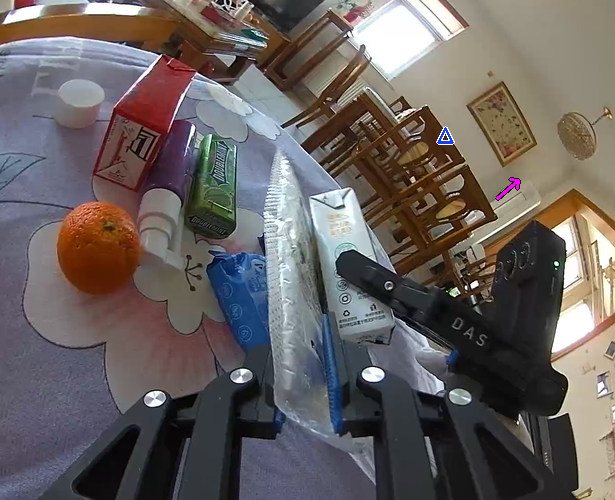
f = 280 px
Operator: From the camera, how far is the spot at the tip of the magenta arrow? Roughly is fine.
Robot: Around 2.9 m.
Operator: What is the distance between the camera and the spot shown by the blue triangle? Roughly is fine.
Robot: Approximately 1.4 m.
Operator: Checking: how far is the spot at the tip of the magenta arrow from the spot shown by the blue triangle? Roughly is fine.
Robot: I'd say 2.6 m.
